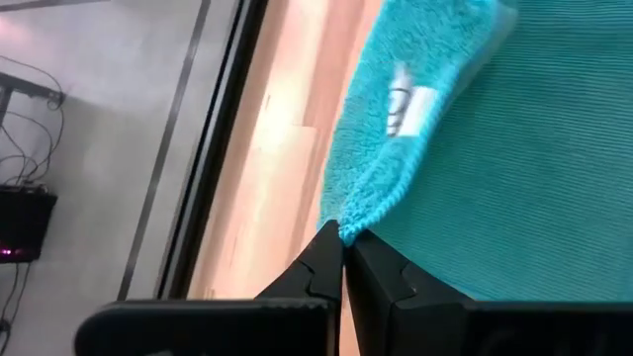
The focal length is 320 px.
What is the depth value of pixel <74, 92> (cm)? Looks like 220.4 cm.
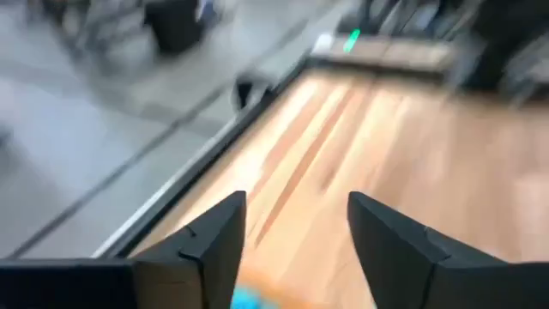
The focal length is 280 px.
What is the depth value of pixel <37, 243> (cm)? Looks like 141.0 cm.
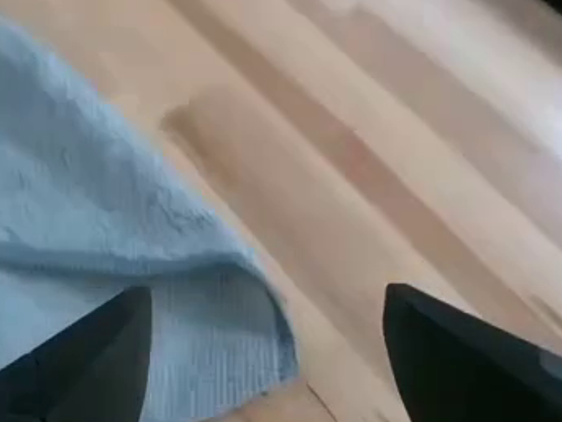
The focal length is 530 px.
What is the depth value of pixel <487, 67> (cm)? Looks like 24.7 cm.
